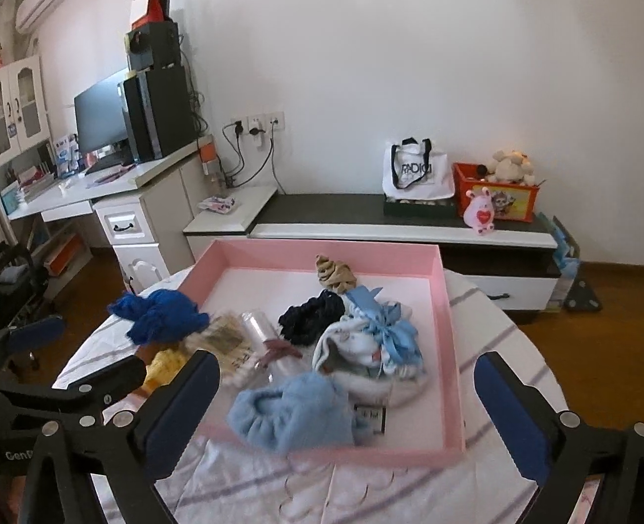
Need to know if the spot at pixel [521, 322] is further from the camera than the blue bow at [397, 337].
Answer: Yes.
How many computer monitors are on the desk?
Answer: There is one monitor on the desk.
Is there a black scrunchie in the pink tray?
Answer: Yes, there is.
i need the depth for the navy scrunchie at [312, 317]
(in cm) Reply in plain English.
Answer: Seen from the camera, the navy scrunchie at [312, 317] lies at a depth of 29.5 centimeters.
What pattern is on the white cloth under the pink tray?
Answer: It has greyish stripes.
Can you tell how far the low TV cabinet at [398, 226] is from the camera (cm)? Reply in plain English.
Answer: The low TV cabinet at [398, 226] has a depth from the camera of 108.1 centimeters.
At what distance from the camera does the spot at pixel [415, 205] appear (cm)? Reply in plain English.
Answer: Seen from the camera, the spot at pixel [415, 205] lies at a depth of 112.0 centimeters.
